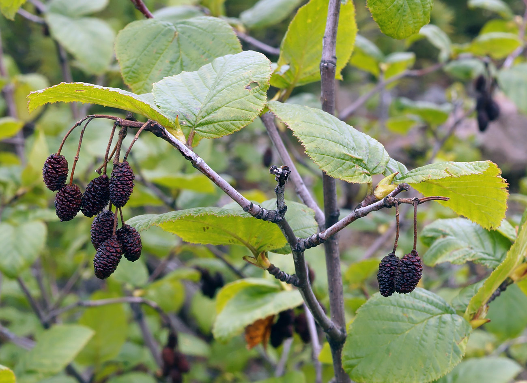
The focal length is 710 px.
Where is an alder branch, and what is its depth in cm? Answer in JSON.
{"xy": [294, 171], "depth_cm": 27.9}
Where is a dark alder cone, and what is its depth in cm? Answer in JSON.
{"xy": [121, 184], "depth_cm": 20.6}
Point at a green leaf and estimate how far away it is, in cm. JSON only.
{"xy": [216, 227], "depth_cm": 22.6}
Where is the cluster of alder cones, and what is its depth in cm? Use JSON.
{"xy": [97, 204], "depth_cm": 21.9}
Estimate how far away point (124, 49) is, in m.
0.267
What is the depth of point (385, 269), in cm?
21.6
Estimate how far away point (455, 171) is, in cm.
20.7
